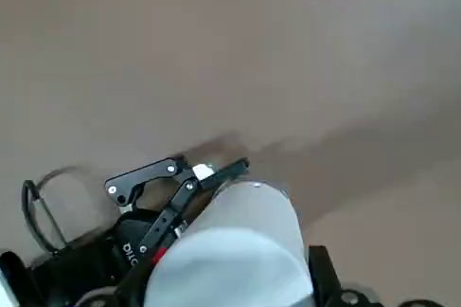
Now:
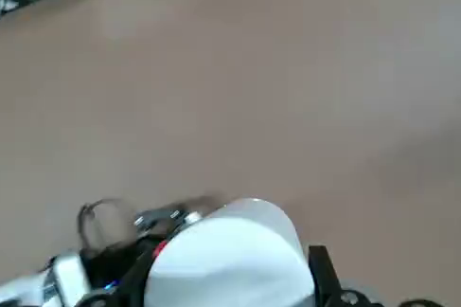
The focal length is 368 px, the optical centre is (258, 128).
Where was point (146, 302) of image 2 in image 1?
on the gripper
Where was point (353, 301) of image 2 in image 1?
on the gripper
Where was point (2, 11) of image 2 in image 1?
out of view
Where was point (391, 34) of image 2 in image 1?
out of view
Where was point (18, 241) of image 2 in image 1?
out of view
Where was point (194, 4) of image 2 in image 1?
out of view
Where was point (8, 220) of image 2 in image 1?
out of view
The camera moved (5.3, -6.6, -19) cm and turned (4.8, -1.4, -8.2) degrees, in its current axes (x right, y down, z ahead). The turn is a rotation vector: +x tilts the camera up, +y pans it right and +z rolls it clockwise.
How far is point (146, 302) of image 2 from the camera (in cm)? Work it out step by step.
Match in image 1: it moves with the camera, so can't triangulate
Depth ≈ 11.7 cm
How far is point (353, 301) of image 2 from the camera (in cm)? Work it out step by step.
Match in image 1: it moves with the camera, so can't triangulate
Depth ≈ 10.3 cm
